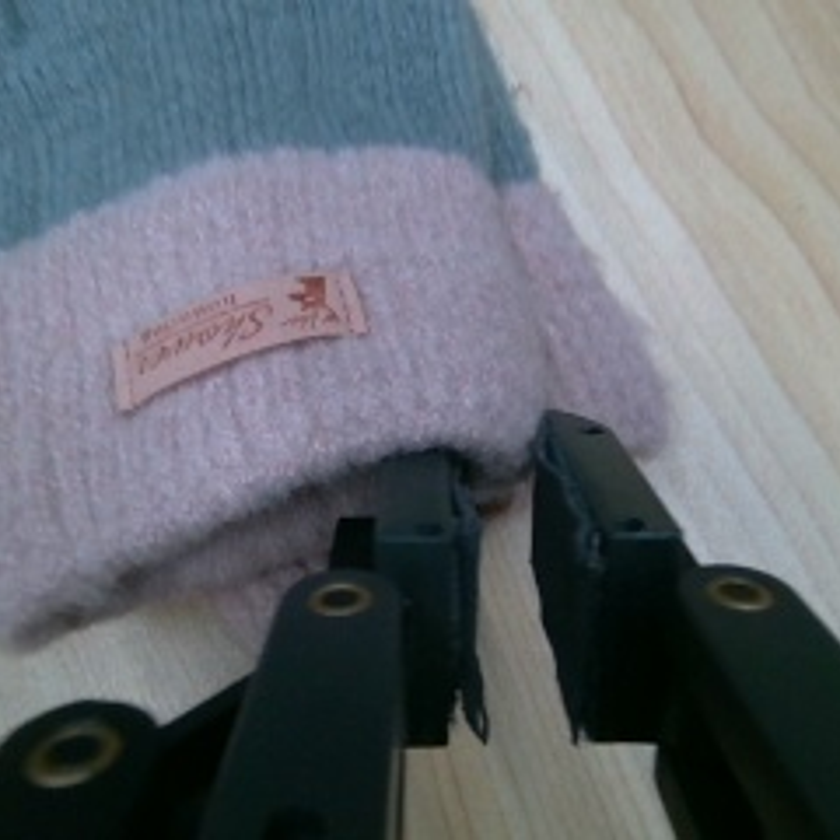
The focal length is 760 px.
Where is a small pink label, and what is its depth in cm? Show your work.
Location: (243, 341)
Endpoints: (116, 370), (356, 293)
Size in the image = sqrt((356 - 116)^2 + (370 - 293)^2) = 252 px
Actual size: about 3.2 cm
Depth = focal length * actual size / size in the image = 760 * 3.2 / 252 = 9.7 cm
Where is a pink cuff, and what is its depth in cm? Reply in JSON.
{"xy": [264, 404], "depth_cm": 9.1}
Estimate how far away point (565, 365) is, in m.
0.135
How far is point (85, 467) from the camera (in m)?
0.092
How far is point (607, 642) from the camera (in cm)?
7.6
